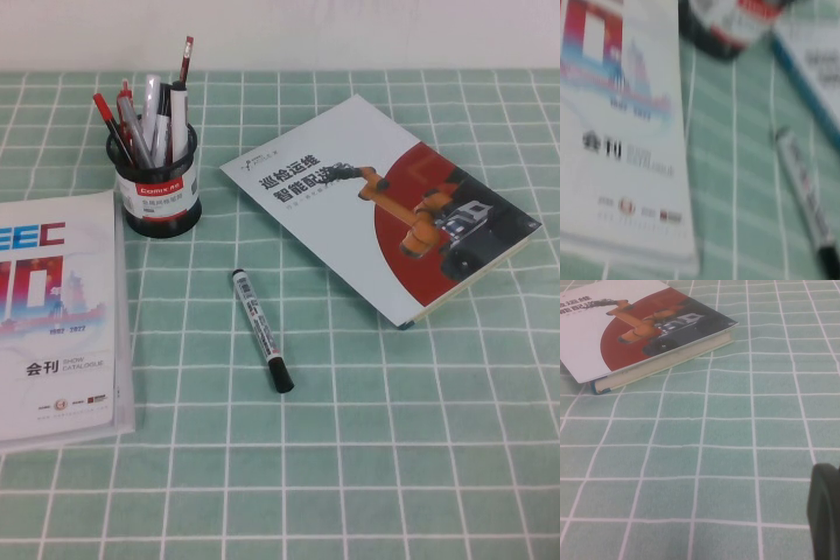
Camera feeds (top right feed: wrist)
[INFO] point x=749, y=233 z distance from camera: 41.4 centimetres
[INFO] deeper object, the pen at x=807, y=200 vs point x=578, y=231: the pen at x=807, y=200
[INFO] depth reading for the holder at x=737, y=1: 47.5 centimetres
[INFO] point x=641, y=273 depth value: 33.8 centimetres
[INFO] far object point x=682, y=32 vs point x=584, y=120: point x=682, y=32
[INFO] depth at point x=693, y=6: 50.1 centimetres
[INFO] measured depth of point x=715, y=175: 42.7 centimetres
